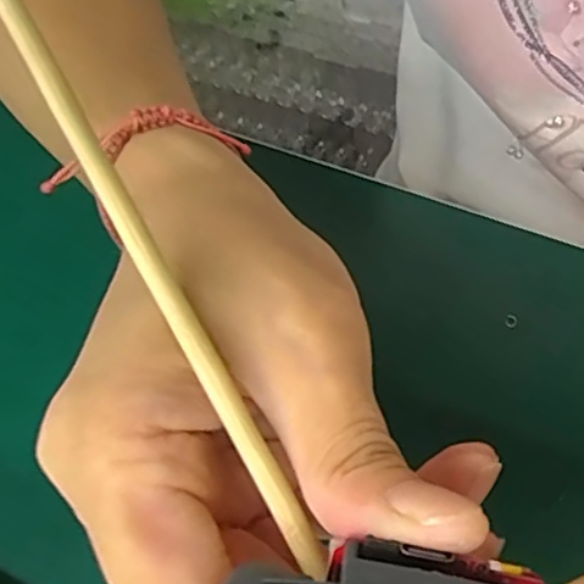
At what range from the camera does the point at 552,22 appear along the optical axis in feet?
0.763

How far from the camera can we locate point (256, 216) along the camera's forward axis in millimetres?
161

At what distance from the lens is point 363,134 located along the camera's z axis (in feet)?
3.212

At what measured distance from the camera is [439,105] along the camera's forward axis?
1.239 feet

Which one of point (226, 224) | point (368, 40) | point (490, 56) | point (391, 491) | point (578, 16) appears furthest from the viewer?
point (368, 40)

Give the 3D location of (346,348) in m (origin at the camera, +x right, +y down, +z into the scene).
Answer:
(0.011, 0.011, 0.136)

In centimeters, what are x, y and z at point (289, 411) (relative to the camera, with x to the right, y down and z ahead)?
(0.0, 2.3, 13.6)

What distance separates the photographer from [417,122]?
38.7cm

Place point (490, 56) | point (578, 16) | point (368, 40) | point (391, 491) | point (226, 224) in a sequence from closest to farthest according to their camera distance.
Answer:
1. point (391, 491)
2. point (226, 224)
3. point (578, 16)
4. point (490, 56)
5. point (368, 40)

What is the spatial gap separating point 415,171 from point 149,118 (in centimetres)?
21.2

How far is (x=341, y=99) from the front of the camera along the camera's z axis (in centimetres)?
93.4

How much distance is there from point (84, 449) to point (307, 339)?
44 mm

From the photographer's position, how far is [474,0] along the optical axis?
0.241 meters

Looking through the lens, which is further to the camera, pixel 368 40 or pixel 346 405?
pixel 368 40

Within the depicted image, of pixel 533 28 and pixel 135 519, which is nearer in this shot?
pixel 135 519

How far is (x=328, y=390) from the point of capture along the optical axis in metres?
0.132

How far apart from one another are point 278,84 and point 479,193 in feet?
2.193

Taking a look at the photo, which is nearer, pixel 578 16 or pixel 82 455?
pixel 82 455

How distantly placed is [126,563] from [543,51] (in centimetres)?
21.0

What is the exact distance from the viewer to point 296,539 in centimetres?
12.8

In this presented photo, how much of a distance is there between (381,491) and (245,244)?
6.1 cm

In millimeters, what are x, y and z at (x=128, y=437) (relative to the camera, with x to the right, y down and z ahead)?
(-28, 26, 127)

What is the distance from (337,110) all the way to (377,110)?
54mm
